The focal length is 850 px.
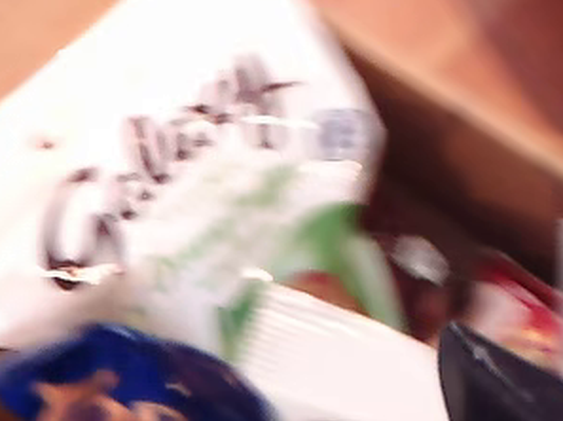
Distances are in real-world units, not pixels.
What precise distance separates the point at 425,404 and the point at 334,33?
9.9cm

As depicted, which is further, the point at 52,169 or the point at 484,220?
the point at 484,220

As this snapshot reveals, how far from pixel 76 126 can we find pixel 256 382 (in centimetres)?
7.6

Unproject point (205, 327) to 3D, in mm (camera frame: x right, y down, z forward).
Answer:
(-18, 28, 205)

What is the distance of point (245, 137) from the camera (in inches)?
8.44

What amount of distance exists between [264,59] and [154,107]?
31mm

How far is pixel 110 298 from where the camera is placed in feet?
0.650

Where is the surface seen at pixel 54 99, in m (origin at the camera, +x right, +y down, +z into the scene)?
(-0.057, -0.028, 0.209)

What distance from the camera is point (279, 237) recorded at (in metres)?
0.213

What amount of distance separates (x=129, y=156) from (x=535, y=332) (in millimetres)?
113

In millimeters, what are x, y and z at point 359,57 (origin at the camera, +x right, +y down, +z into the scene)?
(21, -41, 234)

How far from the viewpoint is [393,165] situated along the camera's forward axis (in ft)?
0.899

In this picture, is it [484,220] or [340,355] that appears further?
[484,220]

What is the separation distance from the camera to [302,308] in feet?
0.690

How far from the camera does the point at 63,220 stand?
0.200 m

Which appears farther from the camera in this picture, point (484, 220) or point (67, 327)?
point (484, 220)

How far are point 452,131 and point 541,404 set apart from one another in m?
0.134

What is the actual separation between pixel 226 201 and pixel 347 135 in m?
0.036

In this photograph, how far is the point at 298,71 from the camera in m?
0.220

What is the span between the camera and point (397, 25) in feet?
1.001

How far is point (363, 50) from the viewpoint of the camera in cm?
23.0
